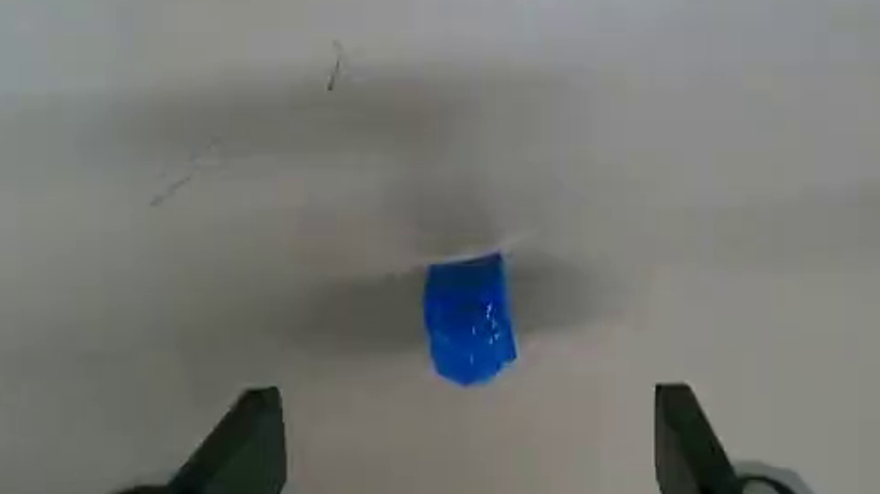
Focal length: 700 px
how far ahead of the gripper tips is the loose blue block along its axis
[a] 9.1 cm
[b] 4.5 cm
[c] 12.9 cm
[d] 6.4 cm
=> a
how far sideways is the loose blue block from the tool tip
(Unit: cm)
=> 0.8 cm to the left.
